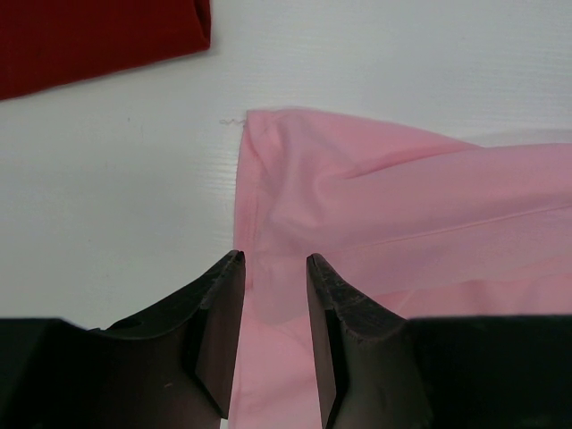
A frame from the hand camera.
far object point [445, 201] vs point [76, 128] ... Point [76, 128]
